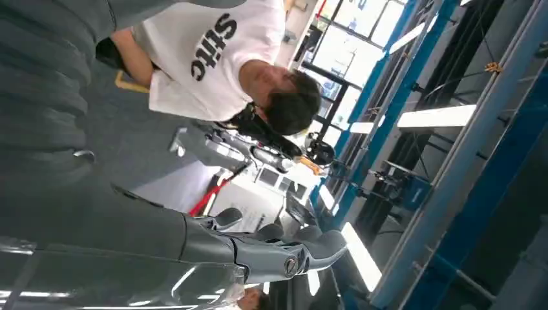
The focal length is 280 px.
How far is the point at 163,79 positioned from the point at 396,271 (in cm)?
228.0

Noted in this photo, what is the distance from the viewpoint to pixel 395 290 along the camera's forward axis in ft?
7.620

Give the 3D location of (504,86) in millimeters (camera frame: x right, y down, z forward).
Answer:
(1886, -577, 2267)

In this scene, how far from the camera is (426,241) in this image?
2.264 meters

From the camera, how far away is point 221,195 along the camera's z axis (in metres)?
7.753

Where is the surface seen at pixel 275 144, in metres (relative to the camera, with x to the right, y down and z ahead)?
(0.011, -0.099, 2.170)

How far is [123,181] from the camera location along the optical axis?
2.779m

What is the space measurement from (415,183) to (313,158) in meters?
0.804

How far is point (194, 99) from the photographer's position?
3.390ft

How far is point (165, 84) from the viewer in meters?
1.022

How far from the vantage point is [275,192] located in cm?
782.7

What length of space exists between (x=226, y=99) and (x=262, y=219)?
7.020 m

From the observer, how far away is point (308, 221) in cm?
558.4

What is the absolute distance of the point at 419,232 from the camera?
226.6cm

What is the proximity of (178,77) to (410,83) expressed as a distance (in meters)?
4.102

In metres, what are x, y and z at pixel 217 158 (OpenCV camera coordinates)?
(-0.743, 0.019, 3.667)

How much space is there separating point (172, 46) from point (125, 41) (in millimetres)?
144

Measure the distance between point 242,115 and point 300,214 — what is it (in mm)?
3801
